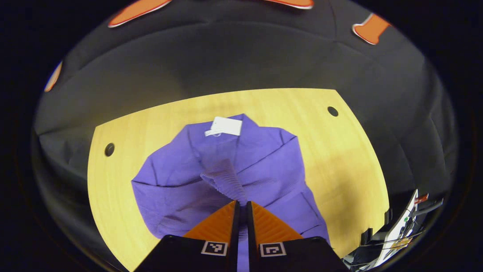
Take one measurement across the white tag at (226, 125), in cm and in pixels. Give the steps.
Actual size ≈ 7.8 cm
Edges: (211, 126), (241, 125)
Size in the image = √((241 - 211)² + (126 - 125)²) = 30 px
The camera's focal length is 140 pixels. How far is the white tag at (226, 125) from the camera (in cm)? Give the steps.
Distance = focal length × actual size / size in the image = 140 × 7.8 / 30 = 36.4 cm
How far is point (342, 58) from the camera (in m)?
0.282
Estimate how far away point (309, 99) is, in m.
0.442
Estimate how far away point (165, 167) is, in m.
0.304
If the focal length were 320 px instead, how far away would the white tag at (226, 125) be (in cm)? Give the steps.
Distance = focal length × actual size / size in the image = 320 × 7.8 / 30 = 83.2 cm
